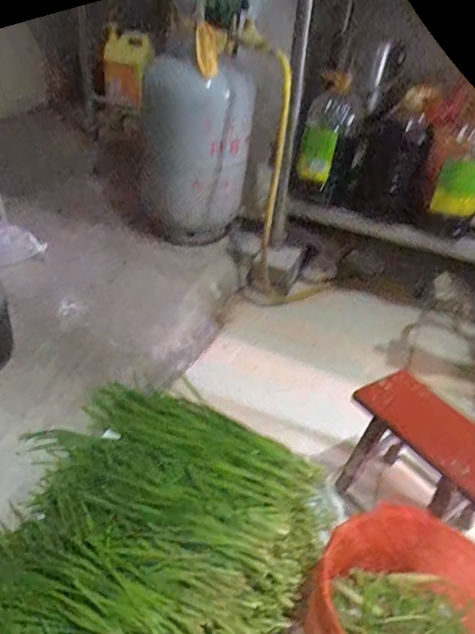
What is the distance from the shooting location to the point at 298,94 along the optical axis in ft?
4.45

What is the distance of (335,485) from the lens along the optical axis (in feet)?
3.29

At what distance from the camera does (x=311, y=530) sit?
0.89 m

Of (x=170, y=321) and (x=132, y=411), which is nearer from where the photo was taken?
(x=132, y=411)

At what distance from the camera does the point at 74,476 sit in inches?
38.57

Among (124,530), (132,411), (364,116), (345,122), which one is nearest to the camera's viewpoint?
(124,530)

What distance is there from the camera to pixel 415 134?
52.48 inches

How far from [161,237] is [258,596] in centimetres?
106.7

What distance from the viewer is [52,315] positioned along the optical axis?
133.8 cm

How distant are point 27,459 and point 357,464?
2.072 ft

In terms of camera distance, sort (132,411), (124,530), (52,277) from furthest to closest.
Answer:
(52,277) → (132,411) → (124,530)

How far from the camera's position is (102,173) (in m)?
2.26

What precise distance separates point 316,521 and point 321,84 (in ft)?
3.60

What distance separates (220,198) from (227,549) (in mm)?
1038

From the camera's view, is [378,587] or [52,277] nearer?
[378,587]

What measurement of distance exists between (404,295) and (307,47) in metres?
0.77

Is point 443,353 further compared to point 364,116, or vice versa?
point 364,116

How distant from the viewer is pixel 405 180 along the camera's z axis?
140.7 centimetres

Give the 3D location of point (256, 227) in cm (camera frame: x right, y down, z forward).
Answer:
(6.4, -29.7, 169.0)

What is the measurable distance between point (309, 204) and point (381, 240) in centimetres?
24.4

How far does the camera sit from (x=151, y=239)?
156.3cm

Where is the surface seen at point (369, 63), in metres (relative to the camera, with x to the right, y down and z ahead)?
(0.390, -0.746, 1.497)

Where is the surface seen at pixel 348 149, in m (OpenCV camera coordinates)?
(0.314, -0.473, 1.432)
